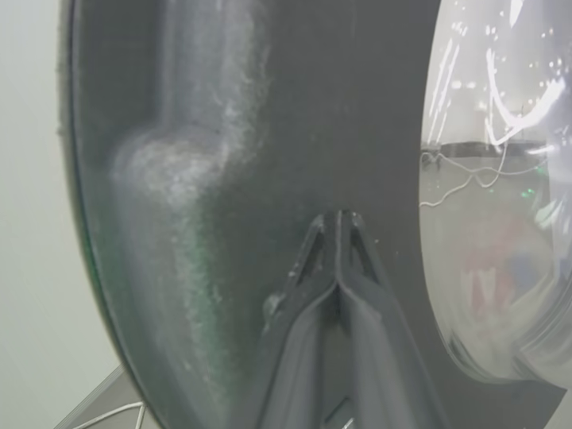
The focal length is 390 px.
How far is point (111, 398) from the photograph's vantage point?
2.592 feet

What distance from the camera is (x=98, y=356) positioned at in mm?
731

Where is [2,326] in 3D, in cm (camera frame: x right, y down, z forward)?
(-38.5, 15.3, 59.9)

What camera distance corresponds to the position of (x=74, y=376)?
2.310 ft

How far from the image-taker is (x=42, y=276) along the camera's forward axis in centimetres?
62.3

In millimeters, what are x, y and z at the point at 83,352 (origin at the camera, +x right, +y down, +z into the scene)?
(-329, 226, 707)

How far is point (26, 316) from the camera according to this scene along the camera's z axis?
62.0 cm

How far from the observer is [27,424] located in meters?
0.657

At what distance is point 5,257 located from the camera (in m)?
0.580

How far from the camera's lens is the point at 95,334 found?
721mm

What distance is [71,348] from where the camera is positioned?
688 millimetres

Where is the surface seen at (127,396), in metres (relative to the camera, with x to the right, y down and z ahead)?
(-0.294, 0.341, 0.801)
